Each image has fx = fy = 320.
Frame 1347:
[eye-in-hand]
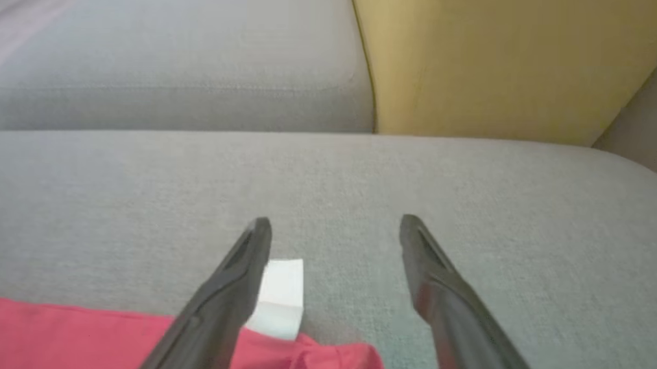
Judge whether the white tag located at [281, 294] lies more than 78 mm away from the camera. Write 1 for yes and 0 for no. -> 1
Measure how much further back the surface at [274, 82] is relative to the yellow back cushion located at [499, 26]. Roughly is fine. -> 117 mm
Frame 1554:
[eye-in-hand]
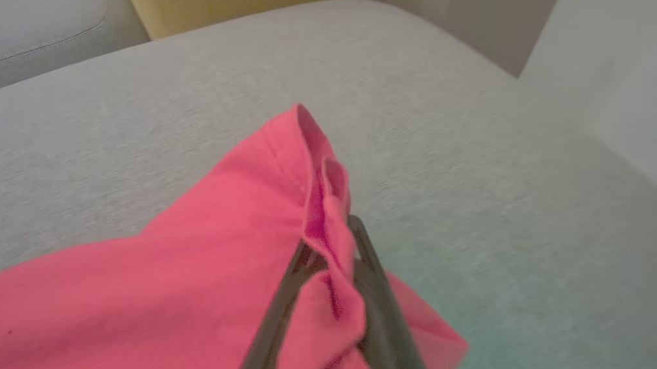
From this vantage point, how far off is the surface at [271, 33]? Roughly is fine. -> 302 mm
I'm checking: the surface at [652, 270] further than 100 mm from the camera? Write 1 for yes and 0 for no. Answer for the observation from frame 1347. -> 1
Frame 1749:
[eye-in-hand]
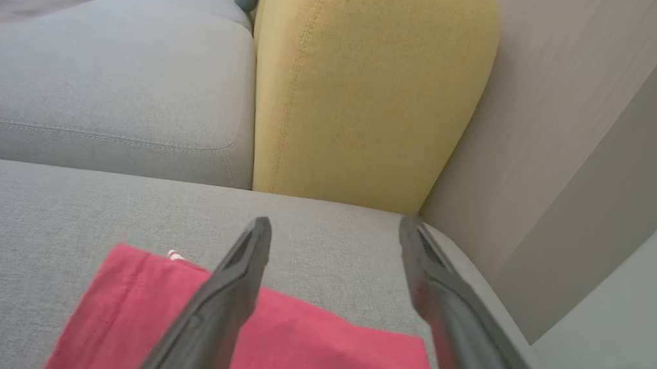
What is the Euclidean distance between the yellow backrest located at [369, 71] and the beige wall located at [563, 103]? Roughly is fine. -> 240 mm
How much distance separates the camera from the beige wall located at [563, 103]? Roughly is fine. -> 384 mm
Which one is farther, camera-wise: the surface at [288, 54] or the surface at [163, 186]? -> the surface at [288, 54]
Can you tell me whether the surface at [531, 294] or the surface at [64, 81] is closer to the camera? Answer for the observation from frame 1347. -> the surface at [531, 294]
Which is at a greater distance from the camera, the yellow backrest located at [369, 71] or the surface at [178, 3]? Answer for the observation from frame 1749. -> the surface at [178, 3]
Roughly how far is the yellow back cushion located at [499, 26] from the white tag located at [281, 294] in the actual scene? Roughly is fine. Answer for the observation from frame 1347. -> 323 mm
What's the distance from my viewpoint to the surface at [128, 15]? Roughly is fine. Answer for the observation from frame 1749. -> 917 mm
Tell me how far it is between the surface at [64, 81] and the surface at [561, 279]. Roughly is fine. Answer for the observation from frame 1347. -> 581 mm
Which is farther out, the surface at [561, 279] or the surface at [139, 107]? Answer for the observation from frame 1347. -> the surface at [139, 107]
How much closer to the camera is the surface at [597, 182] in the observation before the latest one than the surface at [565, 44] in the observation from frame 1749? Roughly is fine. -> 212 mm
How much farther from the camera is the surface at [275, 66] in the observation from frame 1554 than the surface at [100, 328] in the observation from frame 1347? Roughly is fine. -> 106 mm
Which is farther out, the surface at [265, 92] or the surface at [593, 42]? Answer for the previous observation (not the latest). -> the surface at [593, 42]
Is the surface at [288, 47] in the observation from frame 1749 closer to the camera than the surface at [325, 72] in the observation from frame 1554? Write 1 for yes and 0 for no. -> 0
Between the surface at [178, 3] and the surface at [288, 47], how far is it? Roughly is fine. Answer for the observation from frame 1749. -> 1115 mm
